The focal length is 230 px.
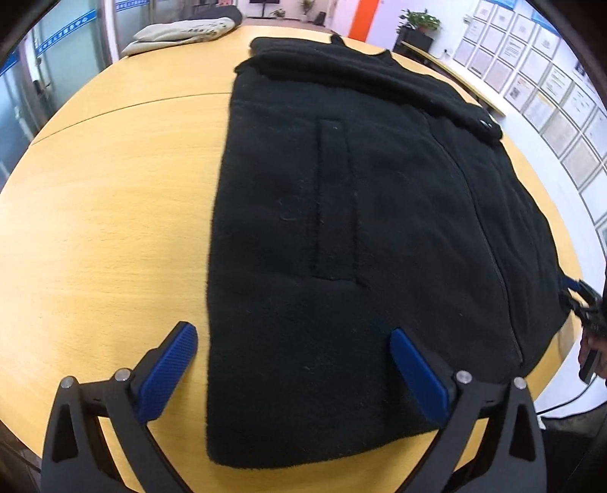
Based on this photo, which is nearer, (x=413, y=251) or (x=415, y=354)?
(x=415, y=354)

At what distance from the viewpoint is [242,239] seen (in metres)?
0.121

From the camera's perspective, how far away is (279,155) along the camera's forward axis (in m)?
0.146

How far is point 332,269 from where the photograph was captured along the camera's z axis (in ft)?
0.406

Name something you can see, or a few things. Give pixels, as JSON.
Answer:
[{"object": "folded beige cloth", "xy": [182, 32]}]

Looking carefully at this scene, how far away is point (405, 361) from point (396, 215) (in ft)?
0.300

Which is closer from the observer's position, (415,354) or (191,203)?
(415,354)

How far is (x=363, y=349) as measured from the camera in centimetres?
11.1

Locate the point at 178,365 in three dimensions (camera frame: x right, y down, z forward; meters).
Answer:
(-0.049, 0.044, 0.081)

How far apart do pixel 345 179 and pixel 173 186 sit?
11.0 cm

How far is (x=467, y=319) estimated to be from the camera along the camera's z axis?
0.420 ft

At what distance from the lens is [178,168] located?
136mm

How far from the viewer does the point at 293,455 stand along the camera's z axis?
0.084 m

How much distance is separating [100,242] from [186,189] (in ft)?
0.221

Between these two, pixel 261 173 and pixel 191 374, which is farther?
pixel 261 173

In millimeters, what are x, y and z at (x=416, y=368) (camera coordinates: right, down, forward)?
(49, 45, 80)

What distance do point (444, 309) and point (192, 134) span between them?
8.54 inches

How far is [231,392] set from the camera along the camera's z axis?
96 mm
